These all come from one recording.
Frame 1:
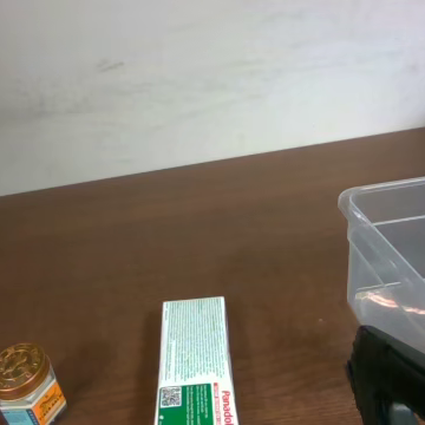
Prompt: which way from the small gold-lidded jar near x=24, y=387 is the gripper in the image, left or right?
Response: right

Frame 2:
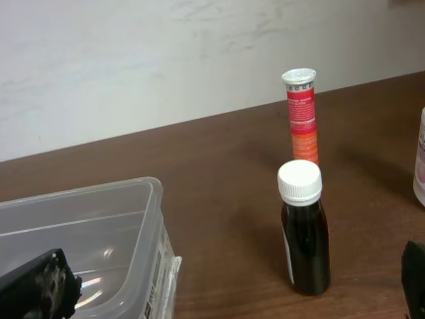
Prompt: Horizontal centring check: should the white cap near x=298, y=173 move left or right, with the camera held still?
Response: left

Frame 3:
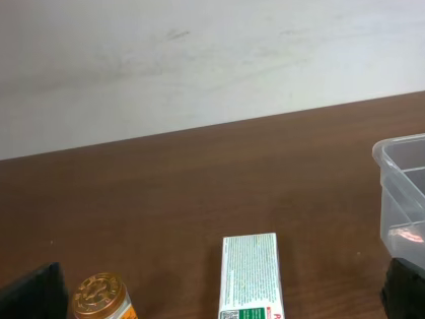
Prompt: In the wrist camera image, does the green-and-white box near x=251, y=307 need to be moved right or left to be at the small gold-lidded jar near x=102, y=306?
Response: left

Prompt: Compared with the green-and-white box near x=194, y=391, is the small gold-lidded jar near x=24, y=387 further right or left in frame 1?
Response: left

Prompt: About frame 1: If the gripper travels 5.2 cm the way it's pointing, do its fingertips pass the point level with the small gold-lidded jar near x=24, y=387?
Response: no

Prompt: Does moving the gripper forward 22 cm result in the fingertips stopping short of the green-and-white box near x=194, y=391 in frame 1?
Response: no

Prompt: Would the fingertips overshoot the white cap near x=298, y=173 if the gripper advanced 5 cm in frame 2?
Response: no

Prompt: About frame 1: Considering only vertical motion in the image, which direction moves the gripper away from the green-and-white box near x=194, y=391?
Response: up

